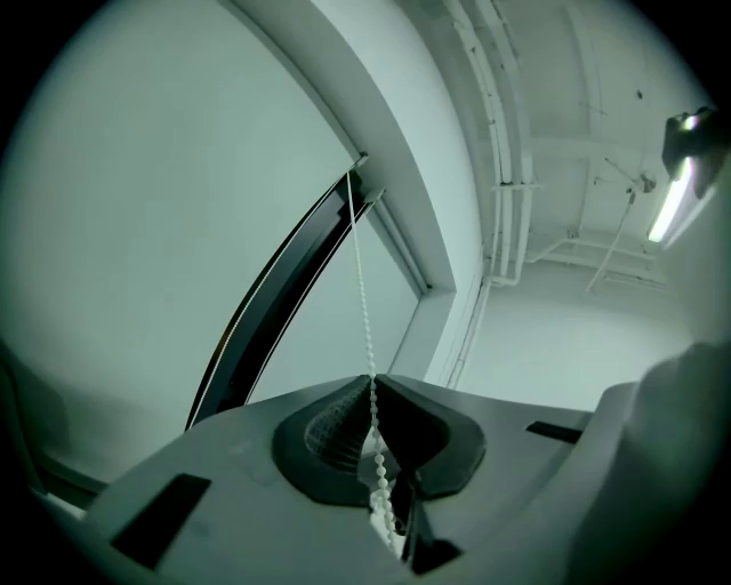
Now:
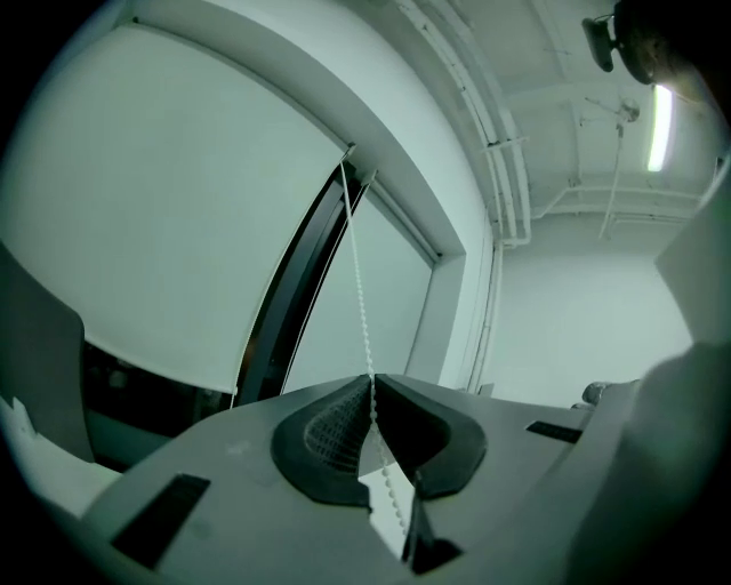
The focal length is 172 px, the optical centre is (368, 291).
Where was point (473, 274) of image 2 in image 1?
[458, 310]
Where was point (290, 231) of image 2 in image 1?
[271, 245]
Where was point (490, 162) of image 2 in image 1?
[498, 201]
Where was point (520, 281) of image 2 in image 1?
[501, 320]
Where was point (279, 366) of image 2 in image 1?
[238, 387]
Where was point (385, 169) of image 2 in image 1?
[393, 189]
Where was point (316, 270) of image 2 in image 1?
[295, 289]
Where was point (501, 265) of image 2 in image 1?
[486, 301]
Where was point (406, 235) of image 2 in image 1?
[399, 262]
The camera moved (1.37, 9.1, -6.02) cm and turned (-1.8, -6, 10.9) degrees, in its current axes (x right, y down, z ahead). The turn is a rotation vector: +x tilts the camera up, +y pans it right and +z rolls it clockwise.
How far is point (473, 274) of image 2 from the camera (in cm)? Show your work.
In image 1: (458, 310)
Lens distortion: too large to triangulate
Depth by eye ≈ 115.5 cm
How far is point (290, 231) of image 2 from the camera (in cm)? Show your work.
In image 1: (271, 245)
Lens distortion: too large to triangulate
Depth by eye ≈ 44.8 cm
